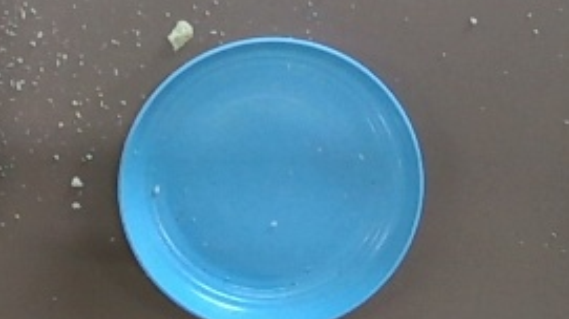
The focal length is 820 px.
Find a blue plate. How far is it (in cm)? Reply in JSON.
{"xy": [274, 177], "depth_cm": 54.3}
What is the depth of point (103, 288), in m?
0.561
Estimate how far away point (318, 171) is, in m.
0.541
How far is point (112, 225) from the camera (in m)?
0.555
